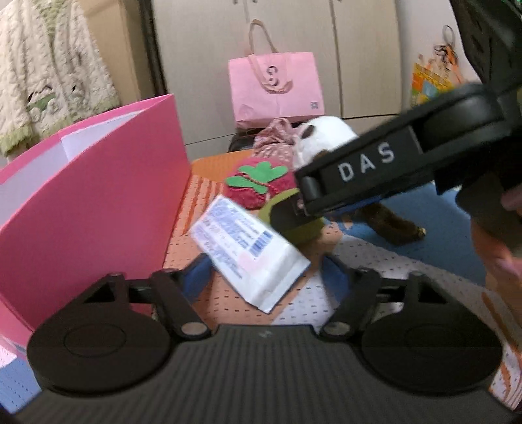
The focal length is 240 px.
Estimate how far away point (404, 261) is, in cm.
15.0
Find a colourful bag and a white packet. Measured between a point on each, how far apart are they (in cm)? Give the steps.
Colourful bag: at (278, 84), depth ≈ 77.8 cm
White packet: at (260, 264), depth ≈ 13.5 cm
Difference in the image plane ≈ 44.6 cm
Depth difference = 77.8 - 13.5 = 64.3 cm
Total distance = √(difference in the image plane² + depth difference²) = √(44.6² + 64.3²) = 78.3 cm
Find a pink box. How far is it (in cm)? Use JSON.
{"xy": [89, 204], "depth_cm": 9.6}
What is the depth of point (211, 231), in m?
0.166
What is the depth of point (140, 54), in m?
0.863
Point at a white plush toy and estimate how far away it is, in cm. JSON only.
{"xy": [323, 133], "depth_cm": 19.8}
